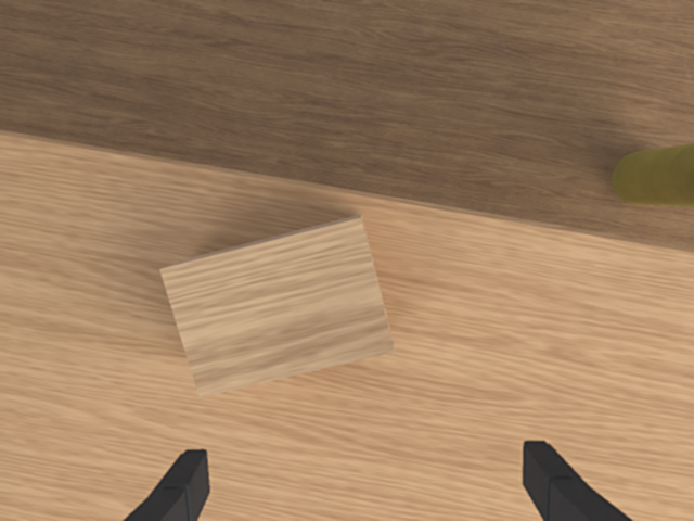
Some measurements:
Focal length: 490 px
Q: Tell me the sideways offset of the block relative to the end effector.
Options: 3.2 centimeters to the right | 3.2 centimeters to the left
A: 3.2 centimeters to the left
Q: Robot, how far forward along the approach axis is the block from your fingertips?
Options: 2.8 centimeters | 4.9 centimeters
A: 2.8 centimeters
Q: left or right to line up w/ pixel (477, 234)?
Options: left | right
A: right
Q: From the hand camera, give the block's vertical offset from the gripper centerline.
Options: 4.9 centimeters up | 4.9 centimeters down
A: 4.9 centimeters up
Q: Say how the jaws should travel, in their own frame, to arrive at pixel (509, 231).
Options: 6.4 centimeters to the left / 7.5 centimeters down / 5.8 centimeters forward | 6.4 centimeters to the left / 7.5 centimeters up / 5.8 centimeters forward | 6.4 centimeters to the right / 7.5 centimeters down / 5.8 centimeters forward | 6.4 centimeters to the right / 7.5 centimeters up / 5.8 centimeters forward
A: 6.4 centimeters to the right / 7.5 centimeters up / 5.8 centimeters forward
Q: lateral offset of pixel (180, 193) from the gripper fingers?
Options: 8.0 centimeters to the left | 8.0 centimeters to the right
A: 8.0 centimeters to the left
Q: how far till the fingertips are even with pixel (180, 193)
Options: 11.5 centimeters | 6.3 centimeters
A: 6.3 centimeters
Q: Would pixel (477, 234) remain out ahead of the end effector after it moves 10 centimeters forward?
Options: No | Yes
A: No
